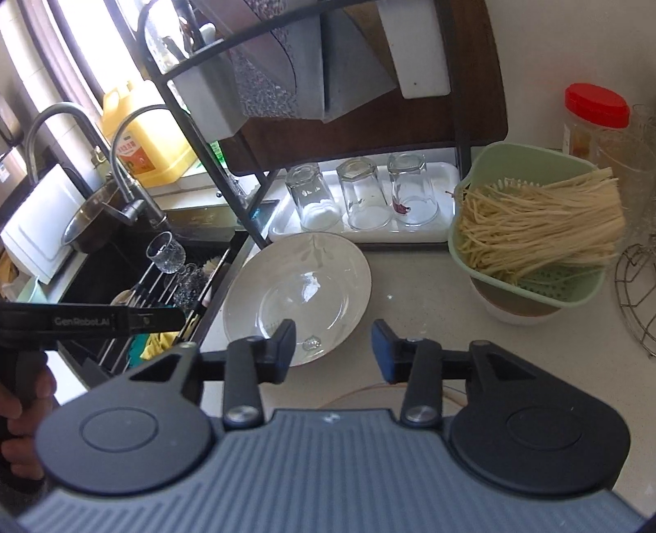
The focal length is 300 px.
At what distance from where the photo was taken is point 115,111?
0.514m

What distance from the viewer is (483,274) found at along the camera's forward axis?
0.694 feet

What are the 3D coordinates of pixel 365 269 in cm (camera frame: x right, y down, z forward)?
(3.6, 2.0, 33.3)

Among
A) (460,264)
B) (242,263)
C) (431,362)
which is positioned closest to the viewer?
(431,362)

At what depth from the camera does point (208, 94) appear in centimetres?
26.8

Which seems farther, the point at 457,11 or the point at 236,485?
the point at 457,11

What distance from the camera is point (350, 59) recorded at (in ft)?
0.772

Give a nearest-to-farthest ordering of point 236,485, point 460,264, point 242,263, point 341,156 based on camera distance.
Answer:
1. point 236,485
2. point 460,264
3. point 341,156
4. point 242,263

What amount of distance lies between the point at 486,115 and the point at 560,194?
5.95 inches

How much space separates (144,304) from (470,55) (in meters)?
0.706

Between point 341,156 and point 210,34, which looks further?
point 341,156

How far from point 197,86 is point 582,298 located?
0.397m

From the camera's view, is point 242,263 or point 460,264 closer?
point 460,264

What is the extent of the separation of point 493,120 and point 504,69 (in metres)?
0.091

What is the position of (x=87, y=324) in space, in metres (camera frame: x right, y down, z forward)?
(-0.140, 0.042, 0.126)

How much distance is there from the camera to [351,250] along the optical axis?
362mm

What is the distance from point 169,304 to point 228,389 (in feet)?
2.013

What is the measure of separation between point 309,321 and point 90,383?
17.10 inches

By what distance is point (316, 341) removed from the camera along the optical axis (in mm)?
323

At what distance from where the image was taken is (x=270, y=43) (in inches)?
8.75

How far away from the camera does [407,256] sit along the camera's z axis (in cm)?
36.9

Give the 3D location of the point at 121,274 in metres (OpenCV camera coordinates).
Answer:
(-0.697, 0.080, 0.818)

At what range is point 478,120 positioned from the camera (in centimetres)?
29.4
